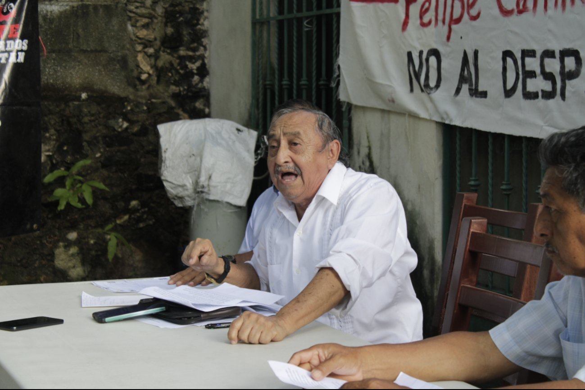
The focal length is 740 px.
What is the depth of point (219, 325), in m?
1.929
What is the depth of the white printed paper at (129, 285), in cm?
246.9
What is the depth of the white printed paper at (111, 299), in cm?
219.5
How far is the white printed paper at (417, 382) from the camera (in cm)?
147.8
